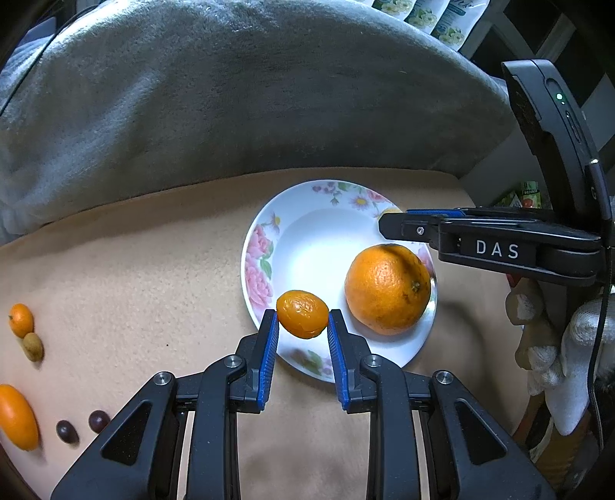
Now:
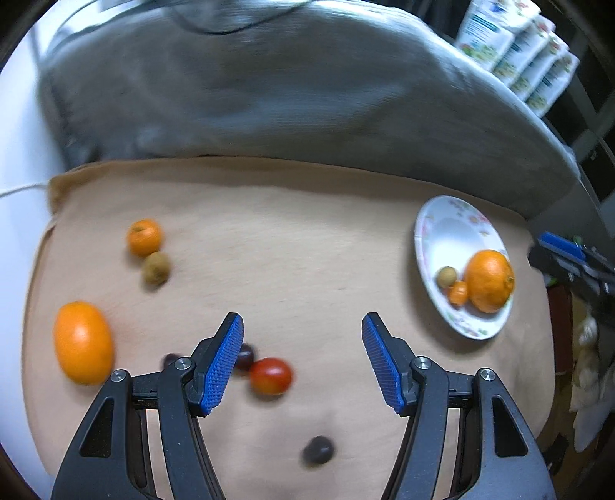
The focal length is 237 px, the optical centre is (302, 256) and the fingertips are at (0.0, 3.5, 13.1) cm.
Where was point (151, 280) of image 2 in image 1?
[31, 358]
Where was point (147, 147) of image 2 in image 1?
[11, 228]
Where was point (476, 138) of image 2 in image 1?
[325, 88]
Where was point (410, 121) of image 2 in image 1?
[194, 108]
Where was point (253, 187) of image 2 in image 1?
[80, 246]
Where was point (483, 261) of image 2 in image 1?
[365, 270]
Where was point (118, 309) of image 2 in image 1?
[25, 386]
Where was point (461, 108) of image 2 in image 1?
[268, 55]
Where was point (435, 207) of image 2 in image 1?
[283, 205]
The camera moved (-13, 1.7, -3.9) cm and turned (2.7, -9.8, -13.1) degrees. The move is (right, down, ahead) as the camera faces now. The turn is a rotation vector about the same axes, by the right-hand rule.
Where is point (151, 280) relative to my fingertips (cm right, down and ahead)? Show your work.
In image 1: (31, 358)
Lens distortion: too large to triangulate
Depth ≈ 16.7 cm
Right of the camera ≈ -12.6 cm
Down from the camera ≈ 2.0 cm
From the fingertips = (right, down, depth) − fingertips = (-12.6, 2.0, 16.7) − (0.0, 3.5, 13.1) = (-12.6, -1.5, 3.6) cm
Is that point where the fingertips would close? no
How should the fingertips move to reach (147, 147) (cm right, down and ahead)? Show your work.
In image 1: (11, 228)
Lens distortion: too large to triangulate
Depth ≈ 19.7 cm
Right of the camera ≈ -16.9 cm
Down from the camera ≈ -11.9 cm
From the fingertips = (right, down, depth) − fingertips = (-16.9, -11.9, 19.7) − (0.0, 3.5, 13.1) = (-16.9, -15.4, 6.6) cm
Is that point where the fingertips would close? no
